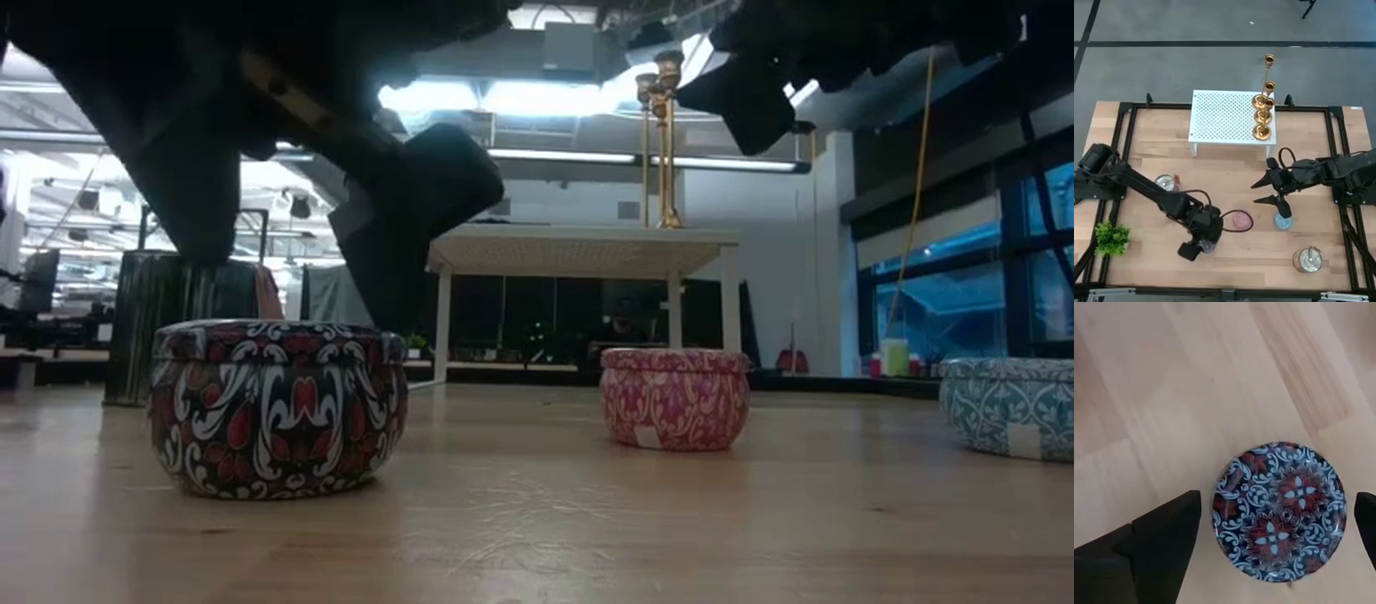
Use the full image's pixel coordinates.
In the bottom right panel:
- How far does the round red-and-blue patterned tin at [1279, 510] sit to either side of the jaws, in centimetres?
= right by 0.2
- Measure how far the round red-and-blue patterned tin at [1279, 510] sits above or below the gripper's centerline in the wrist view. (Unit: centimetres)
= down by 0.6
